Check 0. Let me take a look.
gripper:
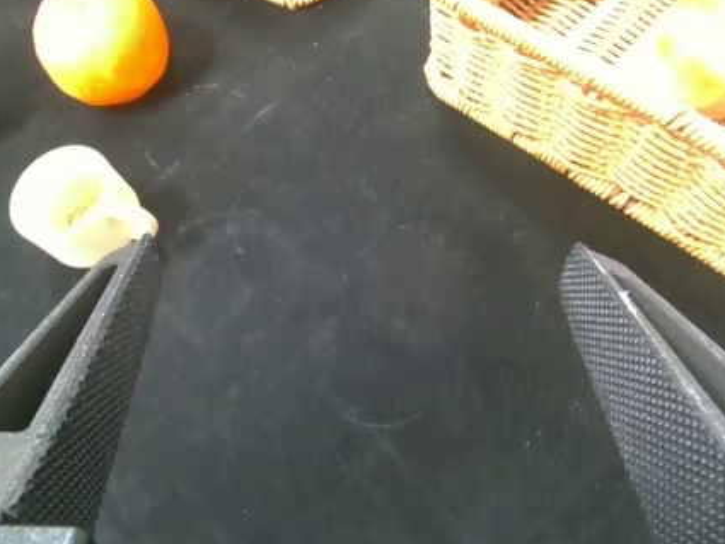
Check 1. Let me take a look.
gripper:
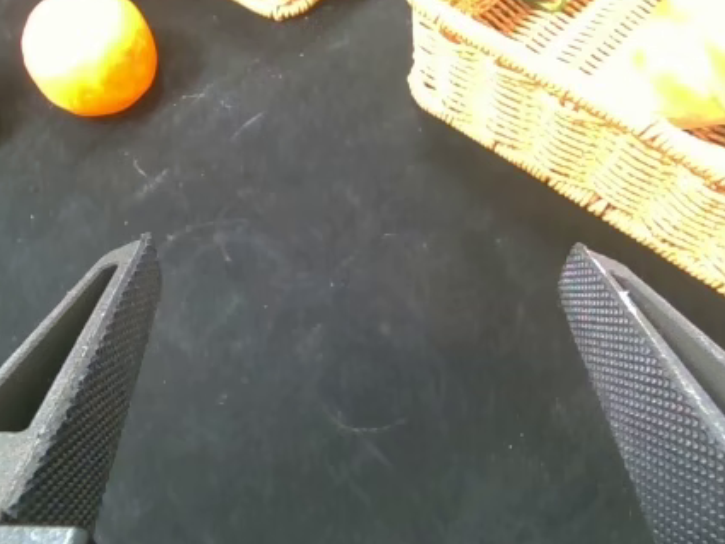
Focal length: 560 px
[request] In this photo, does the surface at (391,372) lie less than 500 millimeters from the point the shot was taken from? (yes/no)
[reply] Yes
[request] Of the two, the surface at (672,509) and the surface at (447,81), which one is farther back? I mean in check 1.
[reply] The surface at (447,81)
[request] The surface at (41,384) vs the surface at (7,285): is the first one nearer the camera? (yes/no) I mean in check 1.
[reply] Yes
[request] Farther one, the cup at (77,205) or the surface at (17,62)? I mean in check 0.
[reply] The surface at (17,62)
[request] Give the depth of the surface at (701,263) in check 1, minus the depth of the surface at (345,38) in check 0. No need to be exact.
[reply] -81 millimeters
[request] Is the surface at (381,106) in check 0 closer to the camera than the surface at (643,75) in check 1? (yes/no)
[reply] No
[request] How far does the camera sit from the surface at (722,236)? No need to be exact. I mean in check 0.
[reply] ~235 millimeters
